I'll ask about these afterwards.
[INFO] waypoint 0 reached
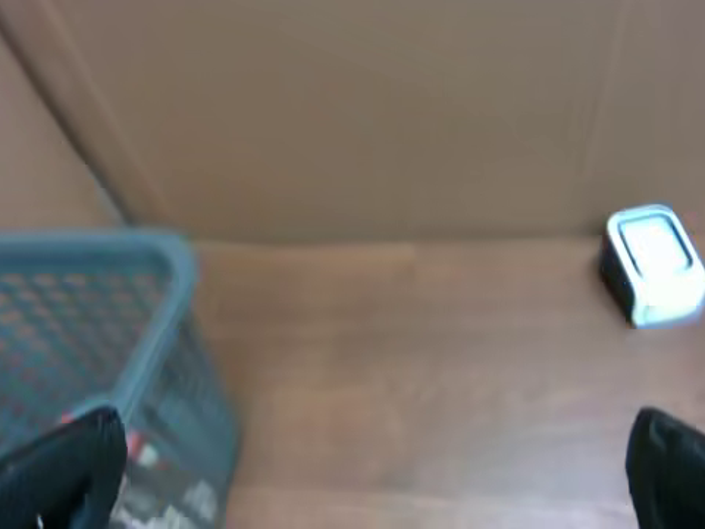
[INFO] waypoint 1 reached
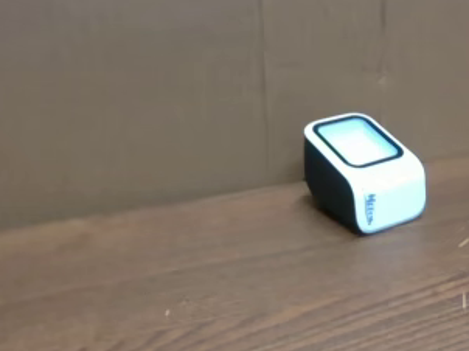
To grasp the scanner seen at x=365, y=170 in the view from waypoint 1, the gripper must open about four inches.
